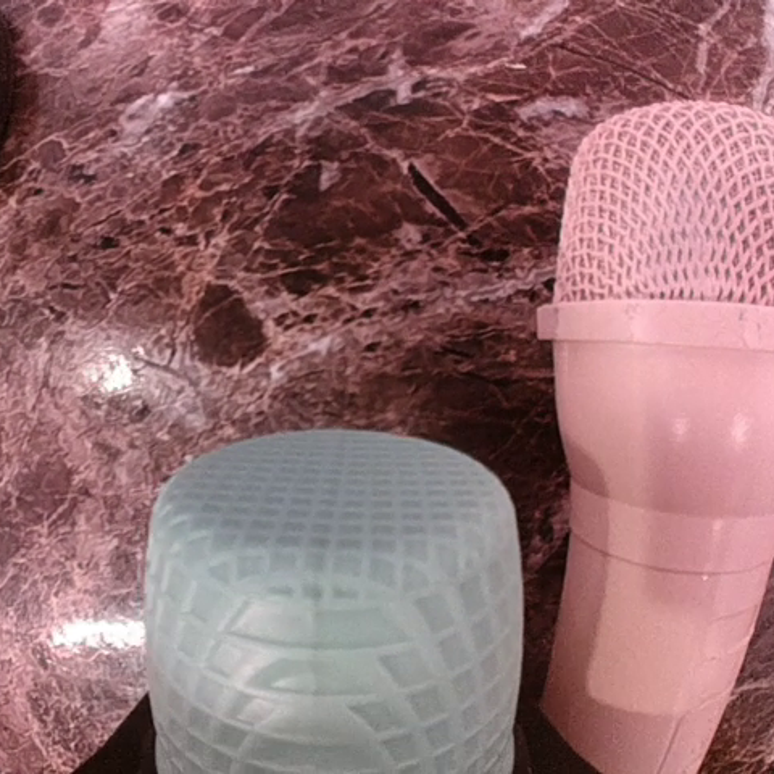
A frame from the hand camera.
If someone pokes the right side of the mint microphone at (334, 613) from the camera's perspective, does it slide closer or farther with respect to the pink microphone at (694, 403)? farther
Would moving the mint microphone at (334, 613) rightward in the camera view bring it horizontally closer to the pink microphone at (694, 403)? yes
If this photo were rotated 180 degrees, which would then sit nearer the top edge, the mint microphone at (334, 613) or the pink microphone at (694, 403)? the mint microphone
